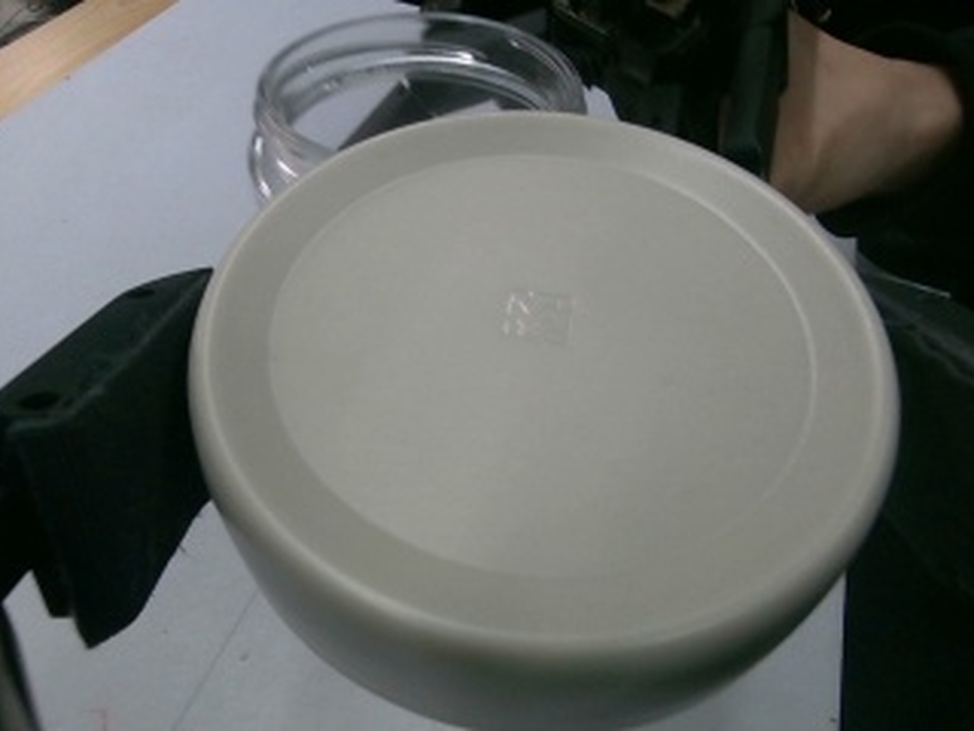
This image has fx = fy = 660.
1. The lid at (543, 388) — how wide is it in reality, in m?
0.078
